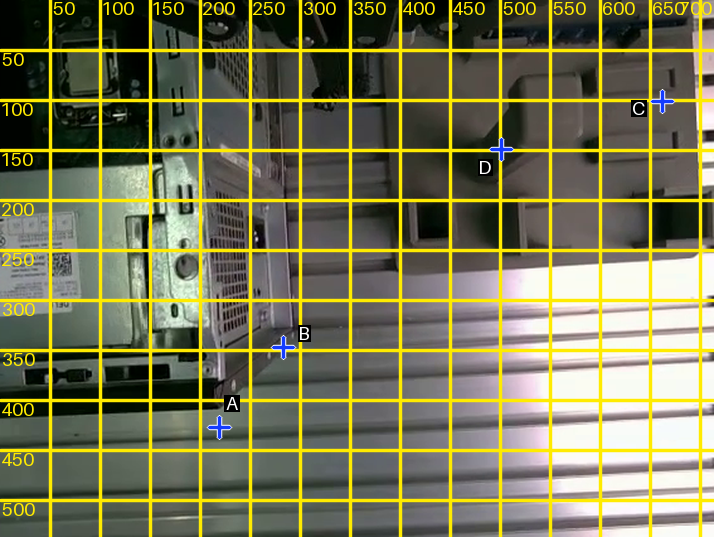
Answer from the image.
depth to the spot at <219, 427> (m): 0.373
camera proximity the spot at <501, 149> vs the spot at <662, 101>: spot at <501, 149>
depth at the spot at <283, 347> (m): 0.329
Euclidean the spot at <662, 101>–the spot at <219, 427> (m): 0.396
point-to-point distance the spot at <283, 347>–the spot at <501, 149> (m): 0.182
